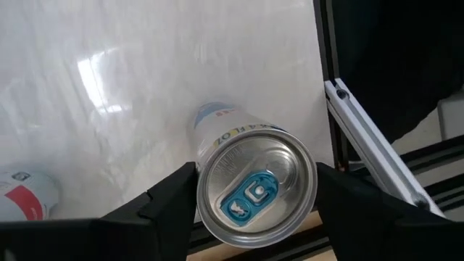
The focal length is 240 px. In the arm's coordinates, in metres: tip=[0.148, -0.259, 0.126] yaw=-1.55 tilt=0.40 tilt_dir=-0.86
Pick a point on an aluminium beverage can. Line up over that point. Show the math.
Aluminium beverage can: at (257, 189)
Where the gripper would land: (256, 173)
Offset right in the image: about -0.004 m
Offset up in the image: about -0.004 m
Image right, in the arm's axes = (cos(yaw), sin(yaw)) = (cos(-1.55), sin(-1.55)) = (0.021, -1.000)
Image up, in the arm's axes = (-sin(yaw), cos(yaw)) = (1.000, 0.021)
Move = offset right * image right + offset up * image up = -0.004 * (0.021, -1.000) + (-0.004) * (1.000, 0.021) = (-0.004, 0.004) m
New position = tip + move = (0.148, -0.259) + (-0.004, 0.004) = (0.144, -0.255) m
Length of the move = sqrt((-0.004)^2 + 0.004^2) = 0.006 m
Lined up before the move (within 0.02 m)? 0.006 < 0.02, so yes
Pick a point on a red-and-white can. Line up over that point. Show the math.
Red-and-white can: at (30, 192)
Where the gripper would land: (256, 173)
Offset right in the image: about -0.138 m
Offset up in the image: about -0.033 m
Image right, in the arm's axes = (cos(yaw), sin(yaw)) = (cos(-1.55), sin(-1.55)) = (0.021, -1.000)
Image up, in the arm's axes = (-sin(yaw), cos(yaw)) = (1.000, 0.021)
Move = offset right * image right + offset up * image up = -0.138 * (0.021, -1.000) + (-0.033) * (1.000, 0.021) = (-0.036, 0.137) m
New position = tip + move = (0.148, -0.259) + (-0.036, 0.137) = (0.112, -0.122) m
Length of the move = sqrt((-0.036)^2 + 0.137^2) = 0.142 m
Lined up before the move (within 0.02 m)? 0.142 >= 0.02, so no
